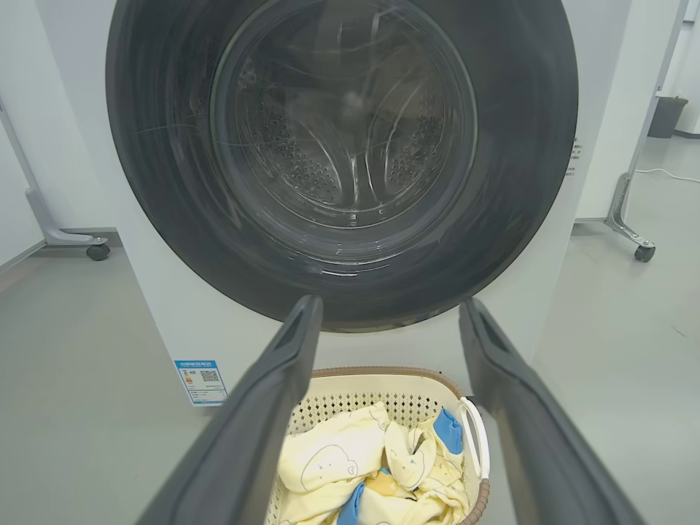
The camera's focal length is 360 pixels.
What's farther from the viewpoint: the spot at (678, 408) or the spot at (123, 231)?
spot at (678, 408)
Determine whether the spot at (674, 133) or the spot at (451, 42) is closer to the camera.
spot at (451, 42)
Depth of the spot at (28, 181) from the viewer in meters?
1.119
